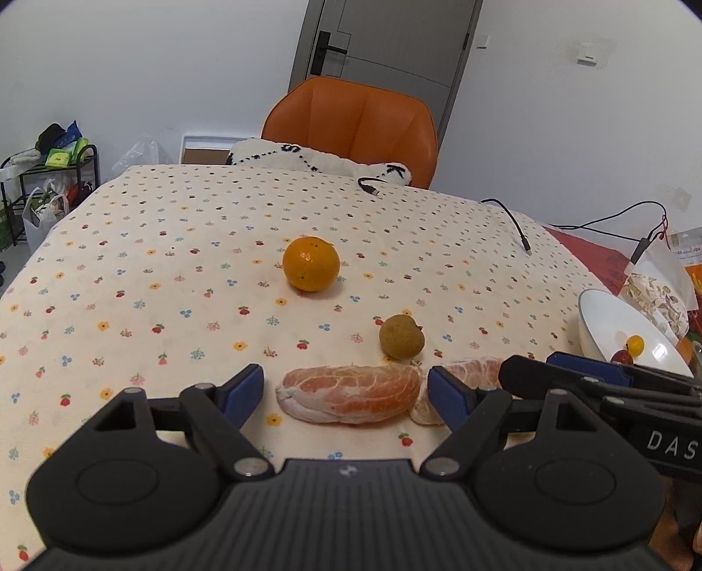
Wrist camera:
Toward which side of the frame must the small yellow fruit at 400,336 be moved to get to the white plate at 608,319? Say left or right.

right

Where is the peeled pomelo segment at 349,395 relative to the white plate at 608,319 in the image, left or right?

left

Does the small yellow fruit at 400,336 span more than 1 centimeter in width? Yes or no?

Yes.

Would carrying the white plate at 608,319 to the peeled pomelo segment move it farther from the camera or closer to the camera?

closer

